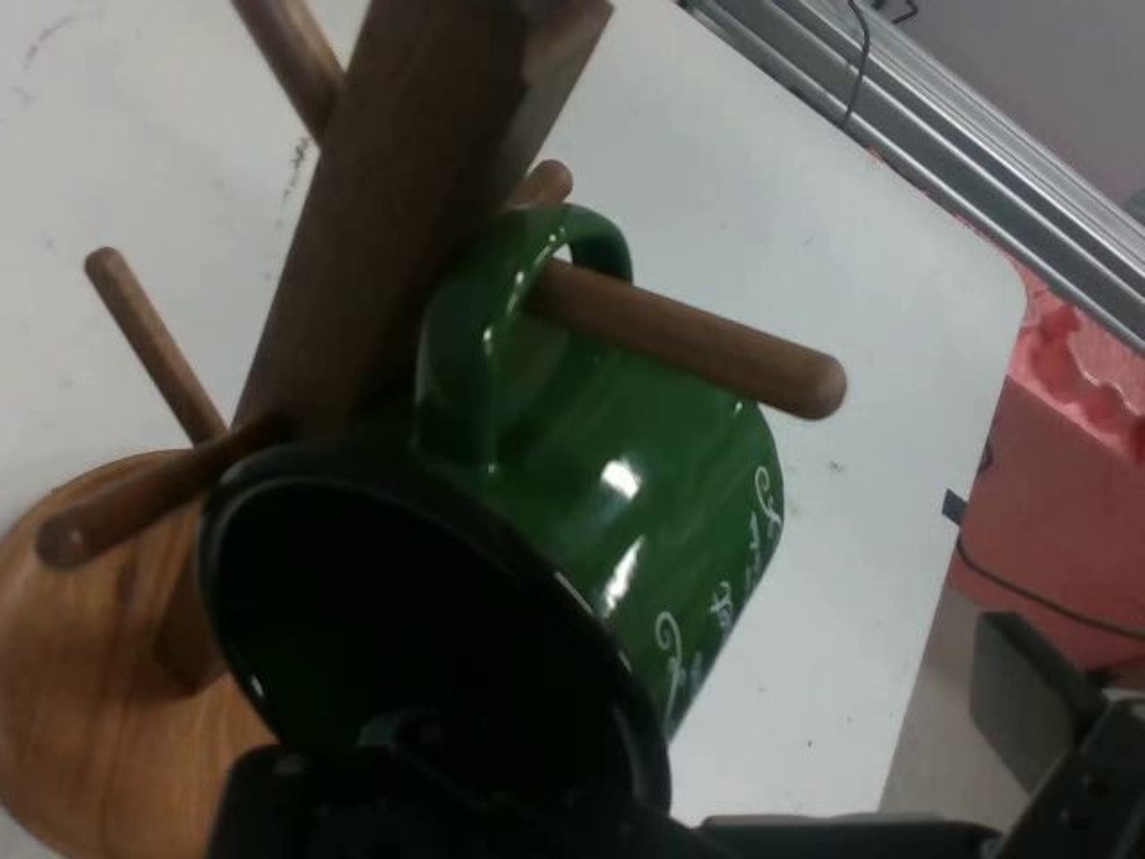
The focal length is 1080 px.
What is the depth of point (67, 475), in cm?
40.5
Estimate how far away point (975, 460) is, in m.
0.612
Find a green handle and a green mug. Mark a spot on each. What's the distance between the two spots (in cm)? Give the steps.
Green handle: at (467, 349), depth ≈ 15.3 cm
Green mug: at (550, 528), depth ≈ 15.6 cm
Difference in the image plane ≈ 2.8 cm
Depth difference = 15.6 − 15.3 = 0.3 cm
Distance = √(difference in the image plane² + depth difference²) = √(2.8² + 0.3²) = 2.8 cm
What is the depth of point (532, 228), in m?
0.163
